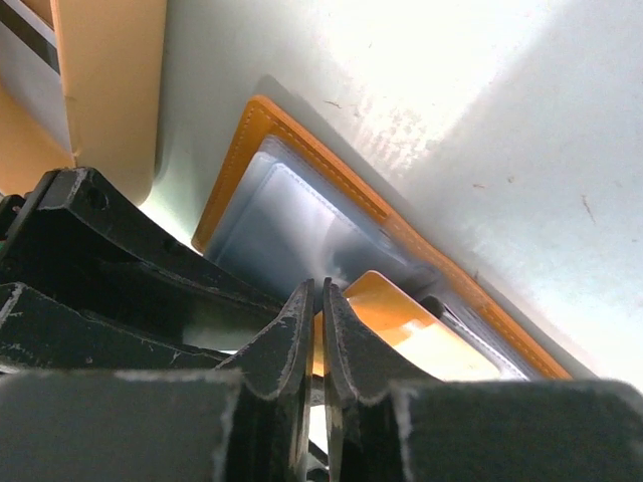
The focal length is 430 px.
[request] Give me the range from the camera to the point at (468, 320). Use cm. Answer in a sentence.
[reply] From the lens, the point at (468, 320) is about 13.9cm away.
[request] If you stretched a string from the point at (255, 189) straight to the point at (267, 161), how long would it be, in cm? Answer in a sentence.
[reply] The point at (255, 189) and the point at (267, 161) sit about 1.4cm from each other.
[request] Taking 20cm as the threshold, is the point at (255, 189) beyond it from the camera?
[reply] nope
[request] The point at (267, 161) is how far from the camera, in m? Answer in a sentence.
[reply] From the lens, the point at (267, 161) is about 0.137m away.
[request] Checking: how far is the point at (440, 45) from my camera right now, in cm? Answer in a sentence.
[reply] Relative to the camera, the point at (440, 45) sits at a depth of 10.3cm.
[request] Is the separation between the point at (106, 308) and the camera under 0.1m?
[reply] nope
